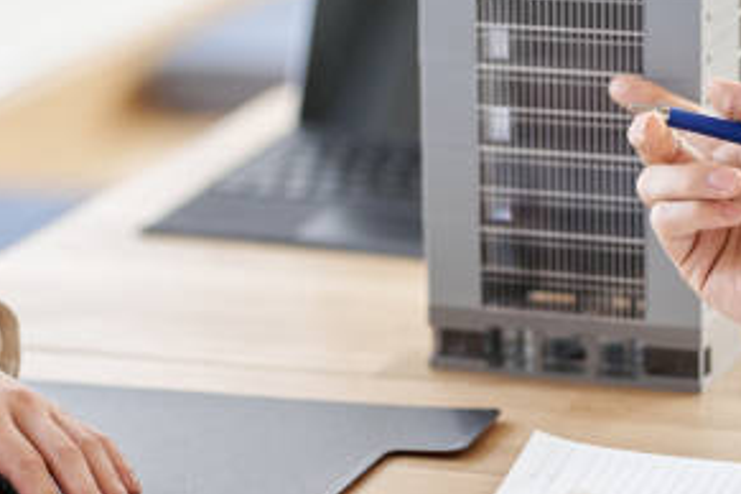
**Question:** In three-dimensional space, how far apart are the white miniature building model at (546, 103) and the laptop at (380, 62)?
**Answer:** 0.43 metres

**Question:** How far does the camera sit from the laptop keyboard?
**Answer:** 1.83 metres

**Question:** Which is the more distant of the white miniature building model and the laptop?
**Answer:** the laptop

